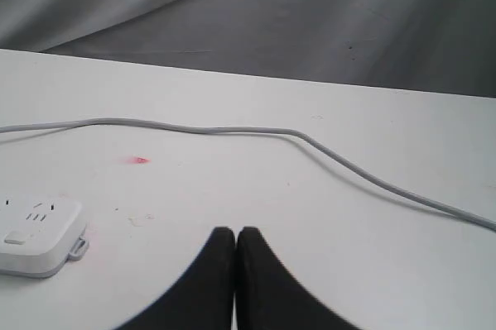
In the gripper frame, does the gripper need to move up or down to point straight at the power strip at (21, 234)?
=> Down.
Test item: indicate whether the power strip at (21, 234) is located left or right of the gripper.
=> Left.
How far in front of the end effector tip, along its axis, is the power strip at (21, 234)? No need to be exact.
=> 19 centimeters.
